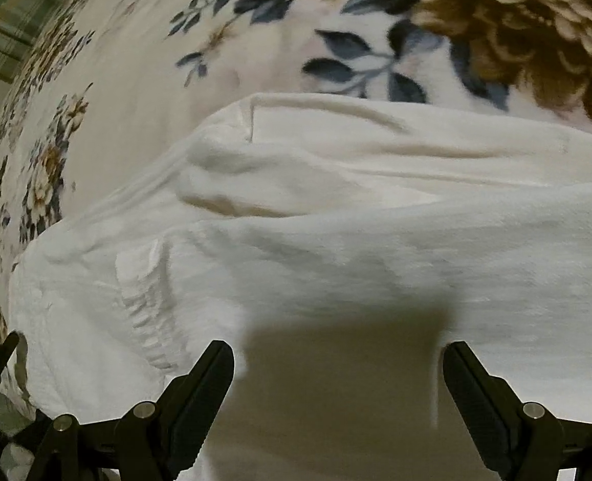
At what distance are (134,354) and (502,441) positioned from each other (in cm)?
22.3

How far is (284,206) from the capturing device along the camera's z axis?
142mm

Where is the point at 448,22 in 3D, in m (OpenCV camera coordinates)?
(0.079, -0.125, 0.129)

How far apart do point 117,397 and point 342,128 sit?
0.250 m

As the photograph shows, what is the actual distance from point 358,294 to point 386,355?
0.030 m

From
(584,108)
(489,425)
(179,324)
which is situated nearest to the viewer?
(489,425)

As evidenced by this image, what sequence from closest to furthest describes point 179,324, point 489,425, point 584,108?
point 489,425, point 584,108, point 179,324

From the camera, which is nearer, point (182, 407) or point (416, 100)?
point (182, 407)

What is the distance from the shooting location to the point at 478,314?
105mm

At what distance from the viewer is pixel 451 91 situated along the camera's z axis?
0.422 feet

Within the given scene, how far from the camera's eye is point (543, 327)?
0.308ft

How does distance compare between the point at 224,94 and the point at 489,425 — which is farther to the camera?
the point at 224,94

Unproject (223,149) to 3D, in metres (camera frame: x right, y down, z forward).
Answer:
(-0.038, -0.047, 0.156)

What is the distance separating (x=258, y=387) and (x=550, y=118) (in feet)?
0.657

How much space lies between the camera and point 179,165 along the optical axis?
0.182 m

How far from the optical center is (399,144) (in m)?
0.134

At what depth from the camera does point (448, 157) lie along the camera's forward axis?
126 mm

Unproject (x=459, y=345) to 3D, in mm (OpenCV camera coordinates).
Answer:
(56, 36, 93)

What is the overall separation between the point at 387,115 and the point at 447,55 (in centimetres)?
5.1

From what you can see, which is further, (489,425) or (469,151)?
(469,151)

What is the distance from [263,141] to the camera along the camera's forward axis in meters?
0.165

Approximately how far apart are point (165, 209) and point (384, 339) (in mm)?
149

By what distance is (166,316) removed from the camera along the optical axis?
16.8 cm
